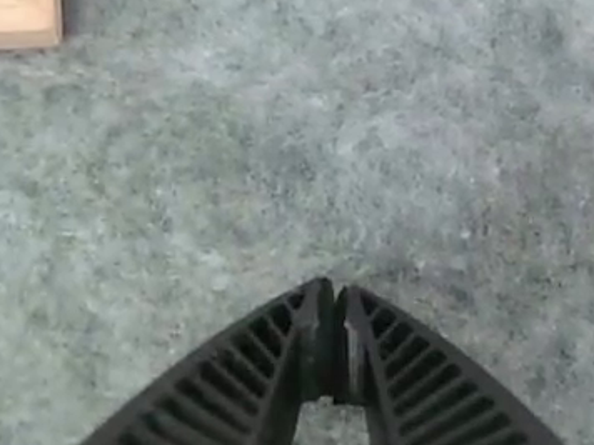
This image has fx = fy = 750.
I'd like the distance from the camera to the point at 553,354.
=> 15.7 centimeters.
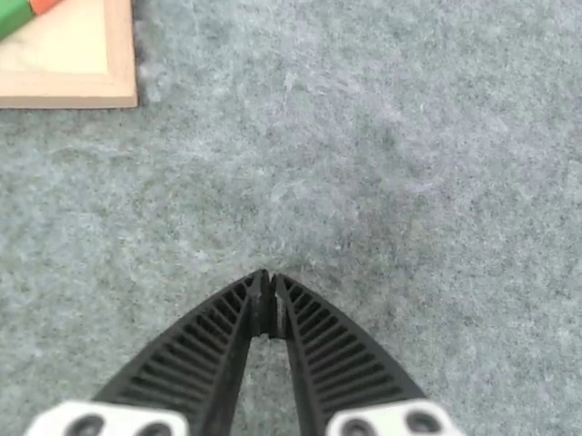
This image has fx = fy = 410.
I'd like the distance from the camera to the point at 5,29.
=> 14.0 centimeters.
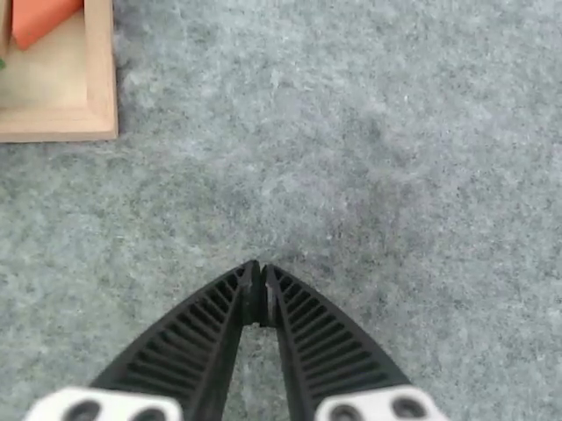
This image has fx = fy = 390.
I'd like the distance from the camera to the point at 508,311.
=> 17.6 centimeters.
